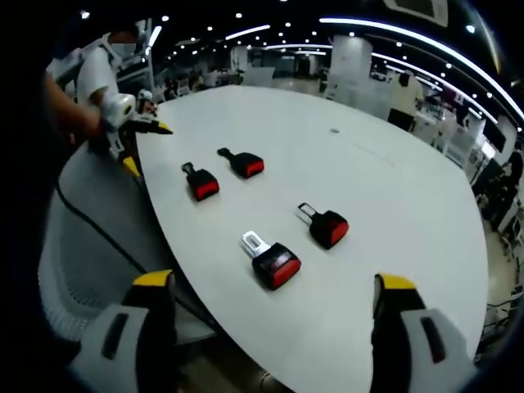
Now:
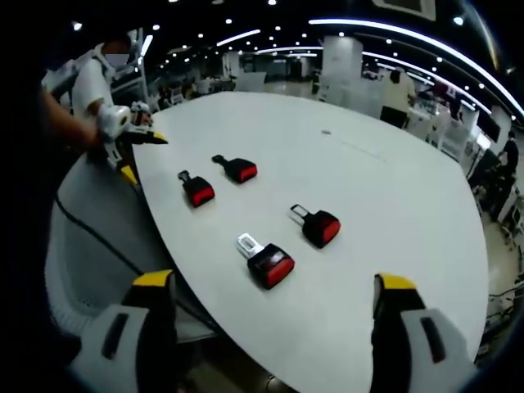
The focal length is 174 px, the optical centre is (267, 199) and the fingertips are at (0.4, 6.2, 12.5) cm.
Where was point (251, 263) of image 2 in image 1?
[256, 262]
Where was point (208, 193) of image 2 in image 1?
[212, 187]
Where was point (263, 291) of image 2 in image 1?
[267, 291]
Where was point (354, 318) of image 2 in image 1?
[356, 319]
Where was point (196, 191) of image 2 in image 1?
[201, 184]
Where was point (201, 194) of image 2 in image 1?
[205, 187]
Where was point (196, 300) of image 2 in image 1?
[197, 298]
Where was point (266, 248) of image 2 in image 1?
[272, 247]
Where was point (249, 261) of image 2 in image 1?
[254, 260]
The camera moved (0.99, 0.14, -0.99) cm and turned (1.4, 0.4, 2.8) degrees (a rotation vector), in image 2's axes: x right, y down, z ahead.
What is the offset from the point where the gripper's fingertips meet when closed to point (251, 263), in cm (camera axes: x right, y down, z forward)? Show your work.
In image 1: (256, 262)
Lens distortion: small
Corrected for the turn = (256, 262) rotated by (-1.4, -0.4, -2.8) degrees = (258, 267)
Disparity in x = 258 - 251 = 7 px, too small to triangulate
Depth ≈ 21.3 cm
Right of the camera ≈ -2.0 cm
Down from the camera ≈ 8.2 cm
From the fingertips = (right, down, depth) - fingertips = (-2.0, 8.2, 21.3) - (0.4, 6.2, 12.5) = (-2.4, 2.0, 8.8) cm
Between the fingers? no
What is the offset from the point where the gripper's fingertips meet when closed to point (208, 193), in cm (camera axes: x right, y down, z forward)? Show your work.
In image 1: (212, 187)
Lens distortion: small
Corrected for the turn = (212, 187) rotated by (-1.4, -0.4, -2.8) degrees = (210, 194)
Disparity in x = 210 - 208 = 2 px, too small to triangulate
Depth ≈ 32.4 cm
Right of the camera ≈ -11.5 cm
Down from the camera ≈ -1.2 cm
From the fingertips = (right, down, depth) - fingertips = (-11.5, -1.2, 32.4) - (0.4, 6.2, 12.5) = (-11.9, -7.4, 19.9) cm
Between the fingers? no
